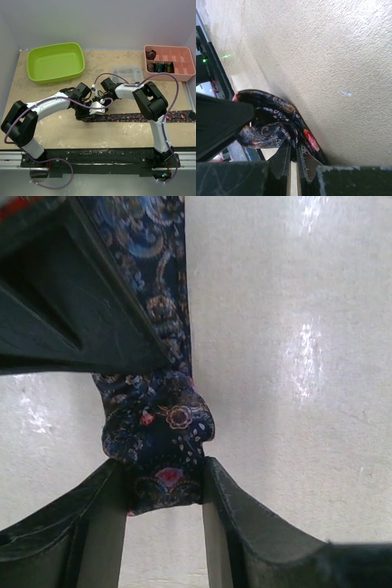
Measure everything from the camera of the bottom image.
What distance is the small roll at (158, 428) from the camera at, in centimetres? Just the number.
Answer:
14.0
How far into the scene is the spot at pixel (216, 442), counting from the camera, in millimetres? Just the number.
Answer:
181
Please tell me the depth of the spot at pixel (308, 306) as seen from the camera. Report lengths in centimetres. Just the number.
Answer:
16.2
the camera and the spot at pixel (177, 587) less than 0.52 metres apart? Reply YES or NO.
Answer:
YES
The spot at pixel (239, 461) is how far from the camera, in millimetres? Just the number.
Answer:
186
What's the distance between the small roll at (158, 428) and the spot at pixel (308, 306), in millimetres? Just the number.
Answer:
80
